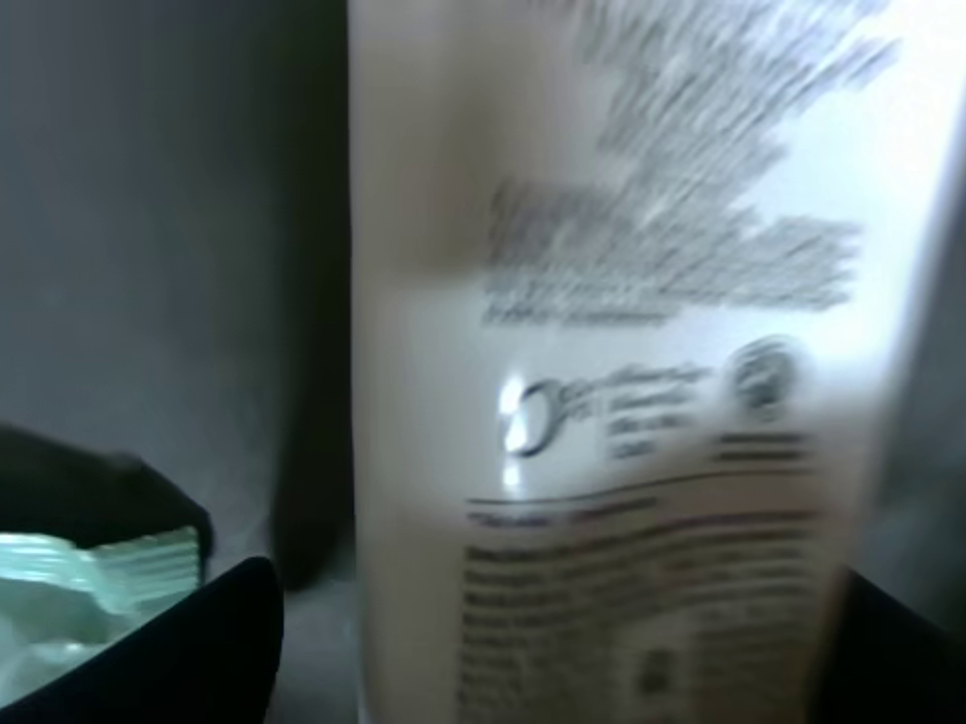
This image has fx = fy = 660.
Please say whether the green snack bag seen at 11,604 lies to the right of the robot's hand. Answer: no
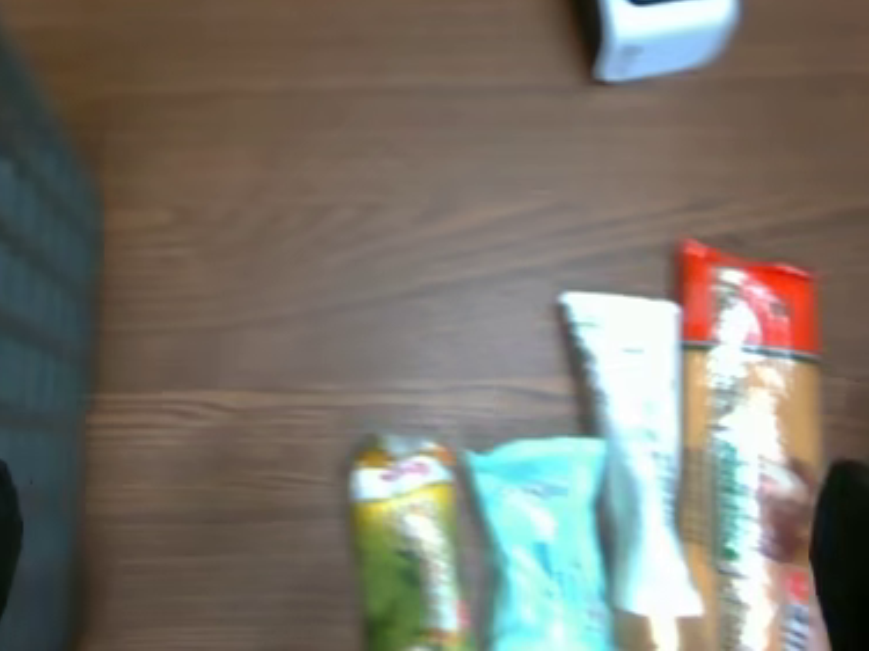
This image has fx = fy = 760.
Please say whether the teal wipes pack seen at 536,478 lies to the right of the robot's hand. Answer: yes
